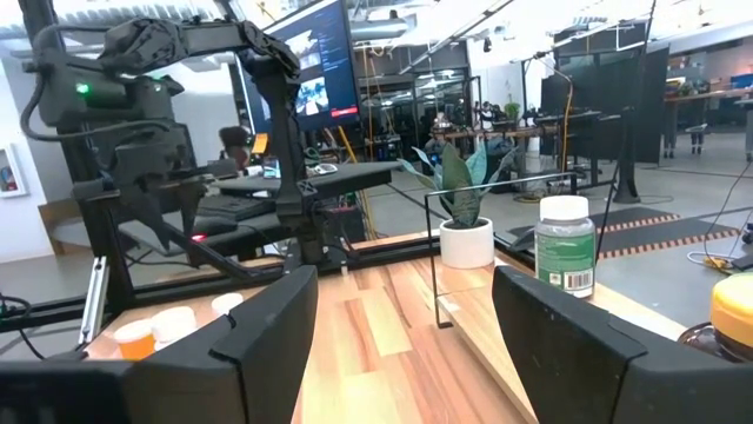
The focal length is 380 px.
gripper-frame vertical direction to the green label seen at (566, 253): down
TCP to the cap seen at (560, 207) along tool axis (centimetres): 30.2
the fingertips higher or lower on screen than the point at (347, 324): higher
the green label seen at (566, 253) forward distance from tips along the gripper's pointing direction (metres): 0.279
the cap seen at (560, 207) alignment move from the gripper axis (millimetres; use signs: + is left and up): -197, -87
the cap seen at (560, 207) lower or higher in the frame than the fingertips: higher
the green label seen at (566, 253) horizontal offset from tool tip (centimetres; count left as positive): -20.1
